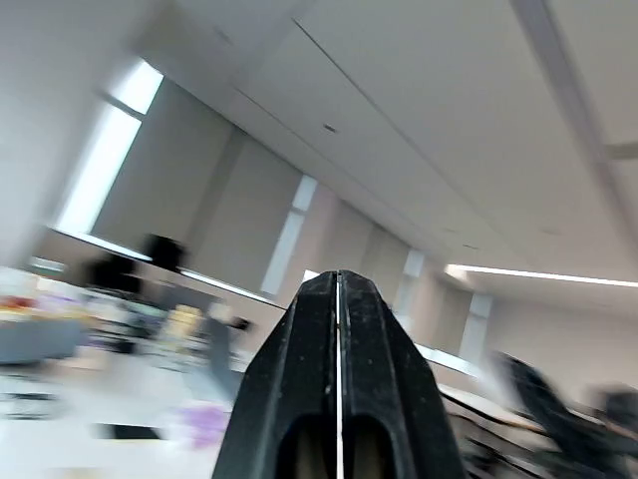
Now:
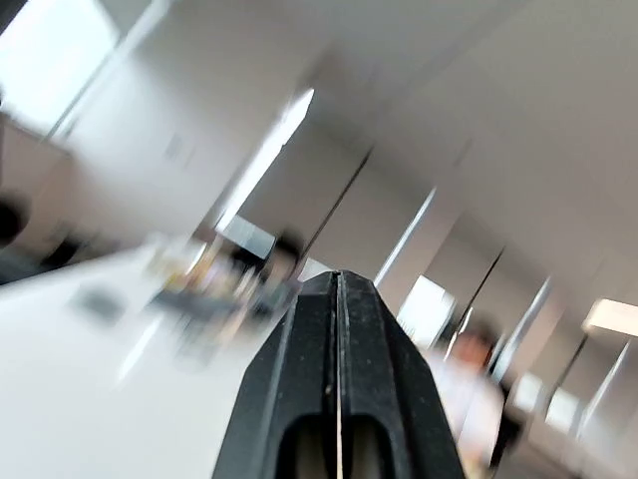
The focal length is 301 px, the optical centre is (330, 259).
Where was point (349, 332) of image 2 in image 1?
on the gripper
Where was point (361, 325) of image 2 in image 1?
on the gripper
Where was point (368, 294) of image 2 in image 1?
on the gripper
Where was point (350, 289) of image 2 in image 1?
on the gripper
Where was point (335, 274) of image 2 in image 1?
on the gripper
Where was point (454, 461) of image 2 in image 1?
on the gripper
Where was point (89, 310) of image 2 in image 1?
out of view
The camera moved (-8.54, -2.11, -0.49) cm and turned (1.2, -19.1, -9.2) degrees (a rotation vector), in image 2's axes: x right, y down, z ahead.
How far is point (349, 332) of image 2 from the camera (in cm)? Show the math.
Match in image 1: it moves with the camera, so can't triangulate
Depth by eye ≈ 6.4 cm
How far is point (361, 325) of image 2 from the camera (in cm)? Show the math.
Match in image 1: it moves with the camera, so can't triangulate
Depth by eye ≈ 6.5 cm
